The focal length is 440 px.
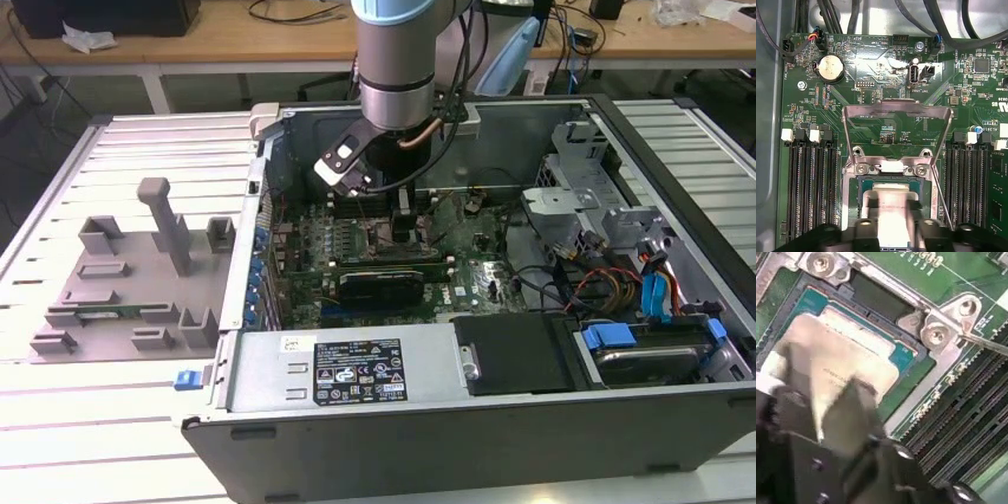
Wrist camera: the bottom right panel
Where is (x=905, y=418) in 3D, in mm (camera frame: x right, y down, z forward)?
(9, 16, 177)

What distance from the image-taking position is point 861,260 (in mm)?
143

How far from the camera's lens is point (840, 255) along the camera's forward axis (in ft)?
0.46

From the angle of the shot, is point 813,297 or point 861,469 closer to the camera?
point 861,469

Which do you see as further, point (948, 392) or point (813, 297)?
point (948, 392)

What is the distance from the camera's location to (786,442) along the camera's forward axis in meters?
0.10

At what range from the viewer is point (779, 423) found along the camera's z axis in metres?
0.10

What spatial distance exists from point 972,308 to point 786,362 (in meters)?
0.07

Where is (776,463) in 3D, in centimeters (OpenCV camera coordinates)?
(-2.3, 1.9, 9.3)

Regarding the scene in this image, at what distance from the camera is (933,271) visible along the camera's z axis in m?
0.15

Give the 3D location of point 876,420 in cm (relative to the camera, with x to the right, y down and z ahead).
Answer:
(-0.2, 1.4, 14.3)

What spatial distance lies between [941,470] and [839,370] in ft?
0.23

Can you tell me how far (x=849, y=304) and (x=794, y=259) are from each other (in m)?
0.02

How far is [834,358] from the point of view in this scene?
0.15 metres

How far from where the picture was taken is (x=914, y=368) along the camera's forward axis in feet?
0.55

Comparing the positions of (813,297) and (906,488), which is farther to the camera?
(813,297)

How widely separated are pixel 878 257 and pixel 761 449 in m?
0.08

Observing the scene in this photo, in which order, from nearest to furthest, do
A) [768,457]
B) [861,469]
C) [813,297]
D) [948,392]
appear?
[768,457]
[861,469]
[813,297]
[948,392]

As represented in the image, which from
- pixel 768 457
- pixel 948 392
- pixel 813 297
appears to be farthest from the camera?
pixel 948 392

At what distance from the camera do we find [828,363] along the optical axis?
0.15 metres

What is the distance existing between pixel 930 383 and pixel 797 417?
0.234ft

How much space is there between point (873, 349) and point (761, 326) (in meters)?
0.04

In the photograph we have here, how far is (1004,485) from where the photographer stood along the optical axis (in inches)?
7.68
